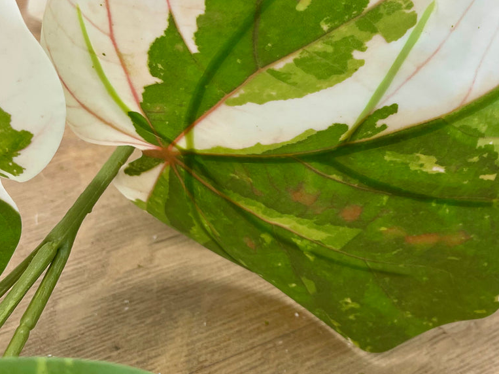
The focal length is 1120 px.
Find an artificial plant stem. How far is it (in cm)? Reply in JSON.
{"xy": [38, 302], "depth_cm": 25.8}
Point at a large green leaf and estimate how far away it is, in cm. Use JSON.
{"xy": [318, 85], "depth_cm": 25.7}
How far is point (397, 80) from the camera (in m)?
0.255
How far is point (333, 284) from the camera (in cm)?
29.1
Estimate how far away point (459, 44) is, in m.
0.252
